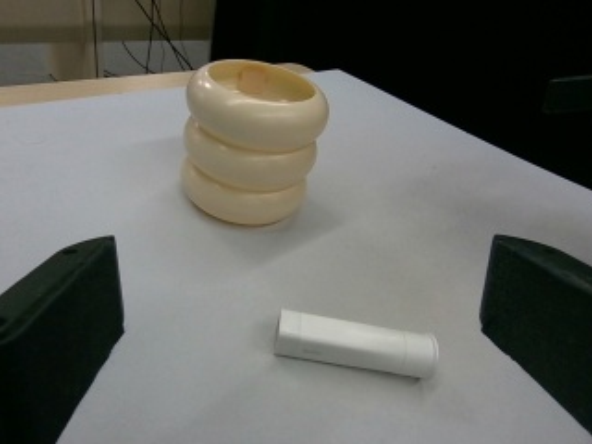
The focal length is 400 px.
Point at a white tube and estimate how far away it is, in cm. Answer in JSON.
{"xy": [326, 339], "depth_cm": 22.1}
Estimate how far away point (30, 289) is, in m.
0.072
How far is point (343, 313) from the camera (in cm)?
26.6
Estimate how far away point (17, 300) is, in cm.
6.9
